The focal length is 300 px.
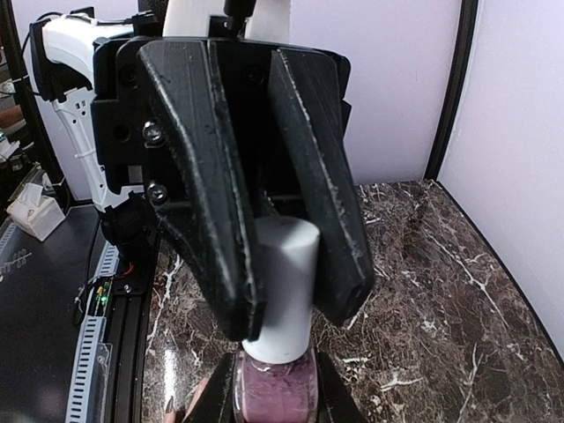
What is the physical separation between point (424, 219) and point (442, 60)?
40.2 centimetres

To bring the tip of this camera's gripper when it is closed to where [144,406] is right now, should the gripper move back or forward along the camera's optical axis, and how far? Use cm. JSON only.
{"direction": "forward", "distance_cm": 24.7}

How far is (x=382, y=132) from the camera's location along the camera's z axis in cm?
71.4

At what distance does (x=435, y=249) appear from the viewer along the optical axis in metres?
0.563

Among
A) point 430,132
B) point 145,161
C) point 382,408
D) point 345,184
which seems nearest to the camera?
point 345,184

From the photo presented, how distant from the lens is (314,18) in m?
0.520

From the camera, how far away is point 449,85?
0.639m

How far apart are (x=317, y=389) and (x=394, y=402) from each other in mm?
389

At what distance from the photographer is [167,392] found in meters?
0.360

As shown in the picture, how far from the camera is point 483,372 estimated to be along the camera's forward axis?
13.98 inches

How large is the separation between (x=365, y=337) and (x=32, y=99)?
0.814 m

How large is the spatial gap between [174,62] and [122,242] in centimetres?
47.9

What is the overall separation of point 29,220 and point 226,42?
0.712m

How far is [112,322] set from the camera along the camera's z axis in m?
0.439

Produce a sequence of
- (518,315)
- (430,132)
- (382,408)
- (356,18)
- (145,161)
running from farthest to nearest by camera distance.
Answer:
(430,132), (356,18), (518,315), (382,408), (145,161)

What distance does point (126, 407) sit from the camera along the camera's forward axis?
13.16 inches

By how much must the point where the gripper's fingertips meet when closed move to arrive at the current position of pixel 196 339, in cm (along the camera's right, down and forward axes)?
(-11.9, 14.5, 33.7)

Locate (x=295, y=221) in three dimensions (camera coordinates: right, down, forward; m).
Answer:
(0.005, 0.002, 0.061)

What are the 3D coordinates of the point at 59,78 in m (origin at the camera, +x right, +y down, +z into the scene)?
(-0.293, -0.182, 0.314)

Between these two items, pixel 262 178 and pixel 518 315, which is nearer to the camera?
pixel 262 178

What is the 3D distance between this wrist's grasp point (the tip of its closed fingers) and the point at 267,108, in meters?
0.089

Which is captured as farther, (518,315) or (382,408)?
(518,315)

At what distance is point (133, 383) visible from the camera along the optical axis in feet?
1.196

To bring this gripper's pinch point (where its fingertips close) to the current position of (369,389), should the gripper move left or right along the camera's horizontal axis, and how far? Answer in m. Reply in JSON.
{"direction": "right", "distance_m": 0.136}

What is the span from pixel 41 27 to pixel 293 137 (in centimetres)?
40.4

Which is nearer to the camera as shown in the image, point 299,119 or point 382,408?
point 299,119

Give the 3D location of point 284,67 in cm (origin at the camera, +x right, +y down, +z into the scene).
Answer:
(0.3, -4.1, 8.0)
